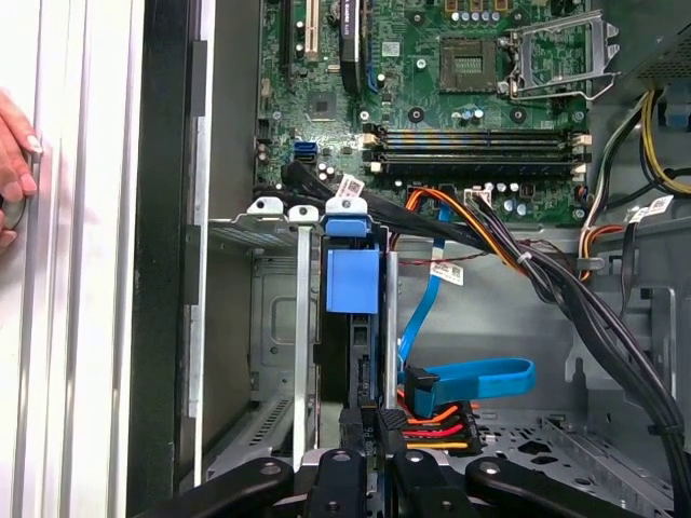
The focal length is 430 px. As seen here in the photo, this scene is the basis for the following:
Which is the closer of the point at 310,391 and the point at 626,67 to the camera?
the point at 310,391

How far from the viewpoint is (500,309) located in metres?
0.335

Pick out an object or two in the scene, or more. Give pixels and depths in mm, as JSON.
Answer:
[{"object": "disk", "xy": [353, 324], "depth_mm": 184}]

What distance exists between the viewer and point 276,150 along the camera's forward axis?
0.329 m

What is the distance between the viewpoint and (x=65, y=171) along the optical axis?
0.361 meters

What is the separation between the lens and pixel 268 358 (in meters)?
0.338

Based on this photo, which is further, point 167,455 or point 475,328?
point 475,328

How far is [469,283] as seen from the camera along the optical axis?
33.7 centimetres

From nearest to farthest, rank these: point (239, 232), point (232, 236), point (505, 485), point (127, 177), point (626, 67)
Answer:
1. point (505, 485)
2. point (239, 232)
3. point (232, 236)
4. point (626, 67)
5. point (127, 177)

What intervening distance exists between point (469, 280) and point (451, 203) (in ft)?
0.278

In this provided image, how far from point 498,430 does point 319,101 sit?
28.1cm

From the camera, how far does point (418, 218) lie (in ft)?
0.864

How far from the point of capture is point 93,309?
1.161 feet

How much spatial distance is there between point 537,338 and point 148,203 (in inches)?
11.48

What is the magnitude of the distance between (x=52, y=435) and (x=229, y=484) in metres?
0.347

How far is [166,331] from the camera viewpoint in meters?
0.167

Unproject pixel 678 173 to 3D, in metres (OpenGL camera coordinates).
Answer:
(0.253, 0.070, -0.320)

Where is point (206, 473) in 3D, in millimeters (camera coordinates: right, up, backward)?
(-62, -94, -191)
